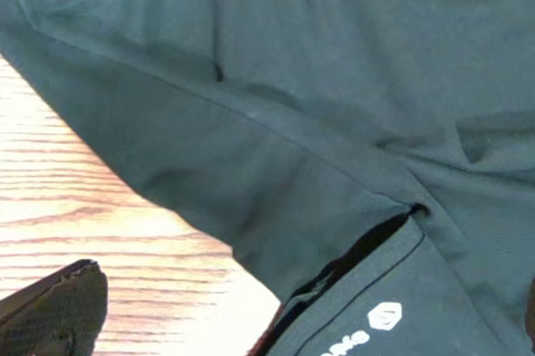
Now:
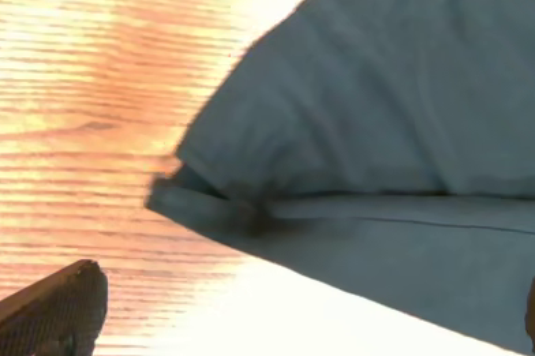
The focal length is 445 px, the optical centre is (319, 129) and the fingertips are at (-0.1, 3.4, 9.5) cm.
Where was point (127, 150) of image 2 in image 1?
[117, 233]
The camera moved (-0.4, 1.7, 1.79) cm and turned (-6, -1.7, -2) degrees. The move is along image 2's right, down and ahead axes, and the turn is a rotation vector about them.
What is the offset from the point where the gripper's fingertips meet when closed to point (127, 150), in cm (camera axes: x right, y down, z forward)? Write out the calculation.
Match in image 1: (117, 233)
Lens distortion: small
Corrected for the turn = (117, 233) rotated by (6, 1.7, 2) degrees = (134, 177)
Disparity in y = 177 − 150 = 27 px
Pixels from centre = 177 − 129 = 48 px
Depth = (focal length × move down − pixels from centre × move ahead) / disparity = (445 × 1.7 − 48 × 1.79) / 27 = (756.5 − 85.92) / 27 = 670.58 / 27 = 24.8 cm
Right of the camera = (x − centre x) × depth / focal length = (127 − 319) × 24.8 / 445 = -10.7 cm
Down from the camera = (y − centre y) × depth / focal length = (150 − 129) × 24.8 / 445 = 1.2 cm
Offset = (right, down, depth) − fingertips = (-10.7, 1.2, 24.8) − (-0.1, 3.4, 9.5) = (-10.6, -2.2, 15.3) cm
Between the fingers? no
